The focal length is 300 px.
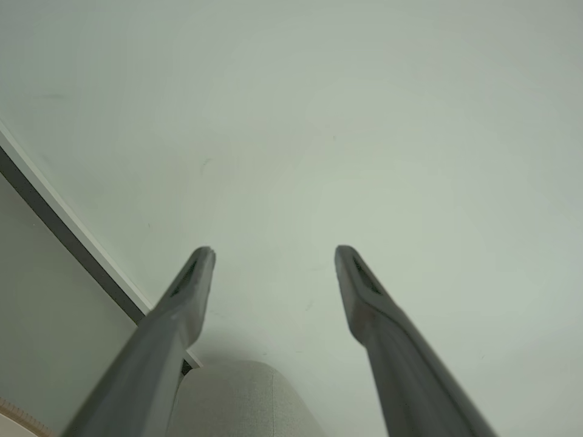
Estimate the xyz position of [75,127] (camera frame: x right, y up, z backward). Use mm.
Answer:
(-391, 166, -502)

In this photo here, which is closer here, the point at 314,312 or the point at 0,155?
the point at 0,155

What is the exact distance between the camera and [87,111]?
49.2 cm

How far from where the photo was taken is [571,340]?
2.969 feet

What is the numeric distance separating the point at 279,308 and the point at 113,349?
411 millimetres

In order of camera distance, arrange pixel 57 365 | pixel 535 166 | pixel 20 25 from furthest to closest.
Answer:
pixel 535 166 → pixel 57 365 → pixel 20 25

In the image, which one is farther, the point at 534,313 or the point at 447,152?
the point at 534,313

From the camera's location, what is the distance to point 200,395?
59.2 centimetres

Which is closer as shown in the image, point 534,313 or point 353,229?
point 353,229

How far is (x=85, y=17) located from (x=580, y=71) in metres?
0.833

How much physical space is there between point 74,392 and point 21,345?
0.143 metres

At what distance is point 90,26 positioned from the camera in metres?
0.436

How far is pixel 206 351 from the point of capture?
32.03 inches

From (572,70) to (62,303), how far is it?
3.476 ft

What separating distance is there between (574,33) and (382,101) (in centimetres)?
33.1

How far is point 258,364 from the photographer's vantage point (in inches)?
27.14

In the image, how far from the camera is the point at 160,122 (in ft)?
1.689

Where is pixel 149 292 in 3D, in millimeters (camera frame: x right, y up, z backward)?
(-351, -184, -697)

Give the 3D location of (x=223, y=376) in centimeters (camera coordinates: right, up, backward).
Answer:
(-15.1, -35.4, -63.5)

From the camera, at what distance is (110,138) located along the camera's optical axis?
518 millimetres

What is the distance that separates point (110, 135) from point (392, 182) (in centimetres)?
54.6

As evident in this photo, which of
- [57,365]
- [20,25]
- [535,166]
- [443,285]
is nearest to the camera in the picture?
[20,25]

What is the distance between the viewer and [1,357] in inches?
16.29
